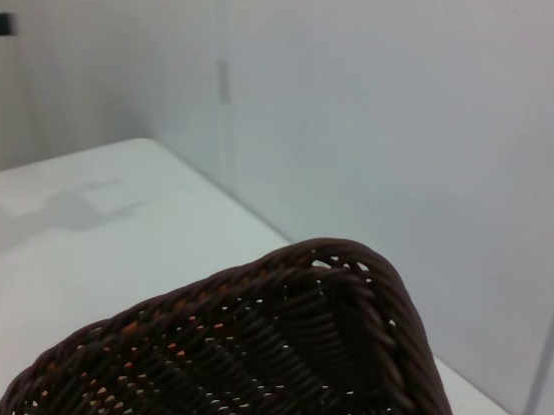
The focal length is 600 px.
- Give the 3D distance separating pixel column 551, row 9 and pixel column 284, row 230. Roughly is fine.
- Around 38 centimeters, point to point.
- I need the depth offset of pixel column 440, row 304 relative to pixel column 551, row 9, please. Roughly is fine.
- That's about 16 centimeters.
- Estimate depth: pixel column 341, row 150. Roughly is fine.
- Depth: 52 centimeters.
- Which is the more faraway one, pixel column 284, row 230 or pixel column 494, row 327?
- It would be pixel column 284, row 230.
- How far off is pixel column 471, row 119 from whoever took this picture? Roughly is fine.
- That's 39 centimeters.
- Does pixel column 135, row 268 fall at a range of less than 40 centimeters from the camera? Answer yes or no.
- No.
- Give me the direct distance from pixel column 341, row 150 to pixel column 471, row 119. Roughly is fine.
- Somewhere around 15 centimeters.
